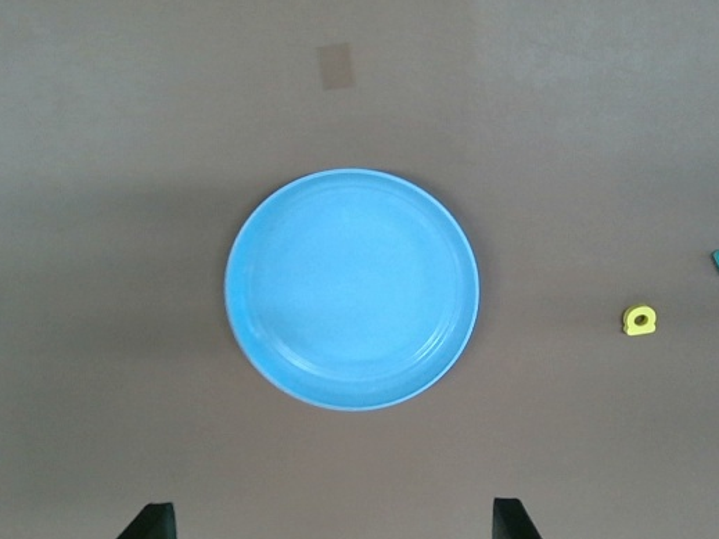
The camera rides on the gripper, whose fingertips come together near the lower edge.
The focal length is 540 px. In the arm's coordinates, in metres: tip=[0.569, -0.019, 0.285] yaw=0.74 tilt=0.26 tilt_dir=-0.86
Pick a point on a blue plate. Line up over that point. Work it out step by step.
Blue plate: at (355, 288)
Spot straight below the gripper: (360, 268)
Error right in the image: about -0.004 m
Error up in the image: about -0.016 m
Image right, in the arm's axes = (cos(yaw), sin(yaw)) = (cos(0.74), sin(0.74)) = (0.738, 0.674)
Image up, in the arm's axes = (-sin(yaw), cos(yaw)) = (-0.674, 0.738)
Move = error right * image right + error up * image up = -0.004 * (0.738, 0.674) + (-0.016) * (-0.674, 0.738) = (0.008, -0.015) m
New position = tip + move = (0.569, -0.019) + (0.008, -0.015) = (0.577, -0.034) m
Length of the move = sqrt(0.008^2 + (-0.015)^2) = 0.017 m
Lined up before moving (within 0.02 m)? 0.017 < 0.02, so yes
